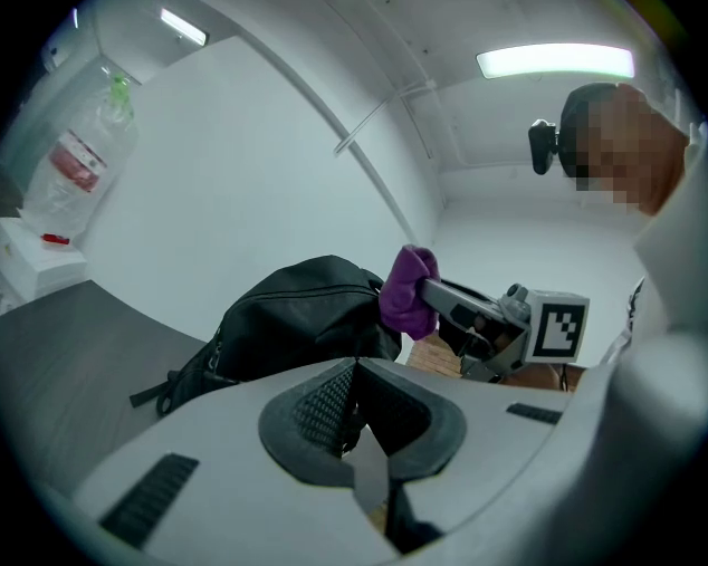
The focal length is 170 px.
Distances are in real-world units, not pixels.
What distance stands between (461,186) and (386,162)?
1.233m

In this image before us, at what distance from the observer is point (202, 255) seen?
556 mm

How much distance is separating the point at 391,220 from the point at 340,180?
573 millimetres

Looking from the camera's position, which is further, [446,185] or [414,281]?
[446,185]

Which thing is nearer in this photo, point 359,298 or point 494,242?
point 359,298

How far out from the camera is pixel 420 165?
144.7 cm

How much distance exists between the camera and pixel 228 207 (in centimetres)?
58.7

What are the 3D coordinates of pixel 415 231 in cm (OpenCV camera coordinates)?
(59.8, -49.4, 153.6)

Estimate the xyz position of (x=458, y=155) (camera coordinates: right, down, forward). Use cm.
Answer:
(111.1, -133.8, 135.6)

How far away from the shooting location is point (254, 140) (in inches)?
22.48

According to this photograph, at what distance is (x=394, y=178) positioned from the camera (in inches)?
47.72

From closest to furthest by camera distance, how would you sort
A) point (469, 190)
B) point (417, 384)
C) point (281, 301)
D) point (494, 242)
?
point (417, 384)
point (281, 301)
point (494, 242)
point (469, 190)

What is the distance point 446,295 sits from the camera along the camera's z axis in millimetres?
174

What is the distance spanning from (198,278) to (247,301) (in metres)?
0.641

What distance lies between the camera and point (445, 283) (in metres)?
0.217

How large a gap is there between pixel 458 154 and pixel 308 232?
1.787 metres

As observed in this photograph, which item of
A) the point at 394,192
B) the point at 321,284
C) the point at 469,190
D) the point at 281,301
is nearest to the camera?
the point at 281,301

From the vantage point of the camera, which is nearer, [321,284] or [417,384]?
[417,384]

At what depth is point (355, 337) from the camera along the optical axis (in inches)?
8.52

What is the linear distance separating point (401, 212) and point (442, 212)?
1.009m

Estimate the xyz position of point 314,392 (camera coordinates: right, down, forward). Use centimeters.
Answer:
(-1.8, 5.1, 7.0)

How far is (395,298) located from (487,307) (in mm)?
106

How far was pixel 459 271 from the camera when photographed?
1.506m
